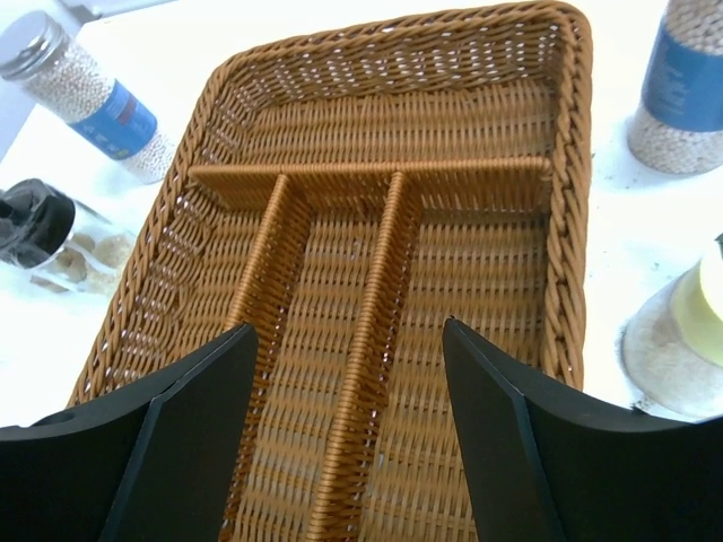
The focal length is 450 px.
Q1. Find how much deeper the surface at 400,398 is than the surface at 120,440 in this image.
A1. Around 7.8 in, I think.

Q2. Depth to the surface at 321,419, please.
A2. Close to 10.9 in.

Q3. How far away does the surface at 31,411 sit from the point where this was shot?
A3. The surface at 31,411 sits about 14.8 in away.

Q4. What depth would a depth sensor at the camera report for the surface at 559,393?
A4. About 3.3 in from the camera.

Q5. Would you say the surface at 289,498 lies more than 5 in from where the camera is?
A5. yes

